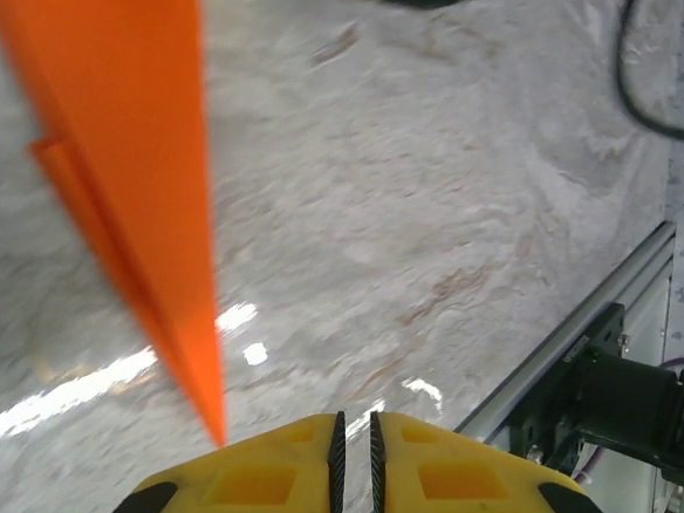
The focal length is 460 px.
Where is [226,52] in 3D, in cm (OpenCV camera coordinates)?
(-3.3, -5.8, 13.2)

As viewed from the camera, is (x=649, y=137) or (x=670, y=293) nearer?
(x=649, y=137)

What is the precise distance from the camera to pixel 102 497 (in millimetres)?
124

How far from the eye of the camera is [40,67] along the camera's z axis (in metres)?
0.101

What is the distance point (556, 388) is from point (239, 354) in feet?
0.862

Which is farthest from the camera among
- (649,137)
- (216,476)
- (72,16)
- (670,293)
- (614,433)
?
(670,293)

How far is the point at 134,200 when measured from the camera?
0.385ft

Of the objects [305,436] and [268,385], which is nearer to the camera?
[305,436]

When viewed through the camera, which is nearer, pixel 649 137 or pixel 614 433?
pixel 614 433

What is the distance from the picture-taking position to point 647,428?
0.302 meters

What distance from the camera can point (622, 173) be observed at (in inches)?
15.20

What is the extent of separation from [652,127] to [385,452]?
487 millimetres

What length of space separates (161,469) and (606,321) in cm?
37.9

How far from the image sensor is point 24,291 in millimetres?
106

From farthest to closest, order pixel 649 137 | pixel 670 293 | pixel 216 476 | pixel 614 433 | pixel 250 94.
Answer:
pixel 670 293, pixel 649 137, pixel 614 433, pixel 250 94, pixel 216 476

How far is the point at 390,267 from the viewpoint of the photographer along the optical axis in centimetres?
19.4

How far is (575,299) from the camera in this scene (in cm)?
35.1

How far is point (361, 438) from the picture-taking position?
0.196 meters

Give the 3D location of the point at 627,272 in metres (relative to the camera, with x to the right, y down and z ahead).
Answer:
(0.277, 0.015, 0.438)

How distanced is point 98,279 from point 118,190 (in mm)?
23

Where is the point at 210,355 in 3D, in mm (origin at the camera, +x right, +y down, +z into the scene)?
(-39, 30, 137)

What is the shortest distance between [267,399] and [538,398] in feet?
0.731

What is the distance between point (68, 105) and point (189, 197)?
0.114 feet
